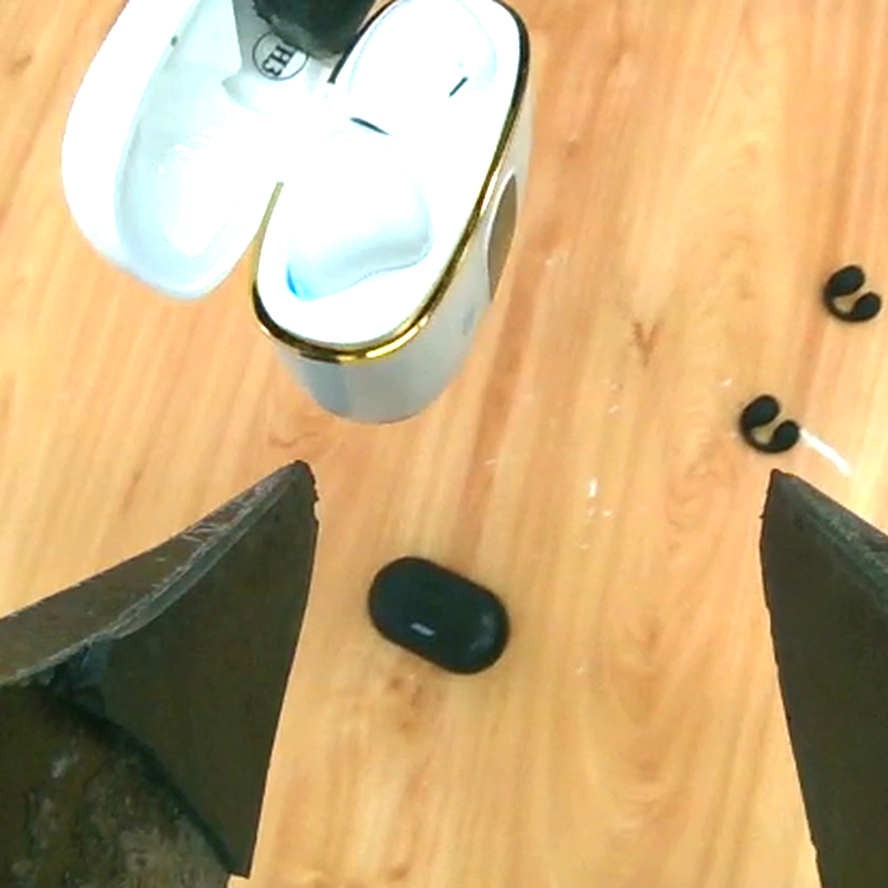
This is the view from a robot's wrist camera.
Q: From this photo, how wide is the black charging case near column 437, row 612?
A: 4.0 centimeters
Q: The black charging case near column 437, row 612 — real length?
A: 6.7 centimeters
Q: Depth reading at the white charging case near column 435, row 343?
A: 10.2 centimeters
